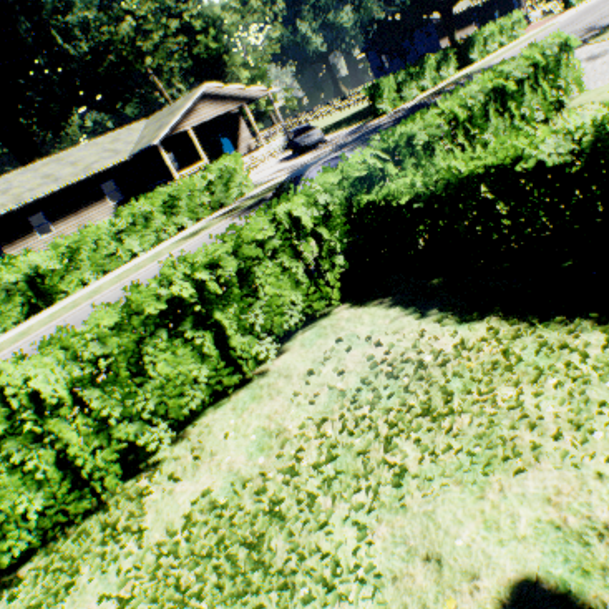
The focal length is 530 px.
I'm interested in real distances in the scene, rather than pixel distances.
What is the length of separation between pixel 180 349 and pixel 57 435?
67.9 inches

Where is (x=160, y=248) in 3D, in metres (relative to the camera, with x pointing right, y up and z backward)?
(-6.17, 2.59, -24.01)

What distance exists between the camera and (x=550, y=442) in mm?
4505

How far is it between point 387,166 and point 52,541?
775 cm

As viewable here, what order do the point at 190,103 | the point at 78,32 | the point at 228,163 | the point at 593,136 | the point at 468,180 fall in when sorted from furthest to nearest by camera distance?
the point at 78,32
the point at 190,103
the point at 228,163
the point at 468,180
the point at 593,136

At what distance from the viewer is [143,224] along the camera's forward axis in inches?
974

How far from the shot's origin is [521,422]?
4894mm

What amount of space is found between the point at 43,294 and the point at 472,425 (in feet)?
69.2

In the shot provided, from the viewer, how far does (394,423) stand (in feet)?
19.1

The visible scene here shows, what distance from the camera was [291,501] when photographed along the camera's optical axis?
5654mm

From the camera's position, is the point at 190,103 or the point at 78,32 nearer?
the point at 190,103

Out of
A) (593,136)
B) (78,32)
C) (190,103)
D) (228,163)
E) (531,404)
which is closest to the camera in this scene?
(531,404)

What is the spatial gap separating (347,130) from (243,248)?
30111 mm

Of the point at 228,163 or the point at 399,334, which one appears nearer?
the point at 399,334

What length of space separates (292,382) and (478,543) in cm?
408

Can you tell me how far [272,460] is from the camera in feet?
21.1

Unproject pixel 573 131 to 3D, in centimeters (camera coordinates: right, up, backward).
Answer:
(331, 213, -601)

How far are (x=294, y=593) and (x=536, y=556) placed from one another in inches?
79.0

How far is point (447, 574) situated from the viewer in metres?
4.01

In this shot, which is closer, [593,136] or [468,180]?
[593,136]

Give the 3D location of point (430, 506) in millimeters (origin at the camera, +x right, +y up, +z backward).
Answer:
(1104, -1711, -4651)

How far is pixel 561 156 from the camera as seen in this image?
6.16 meters

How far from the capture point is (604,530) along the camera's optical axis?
11.7ft
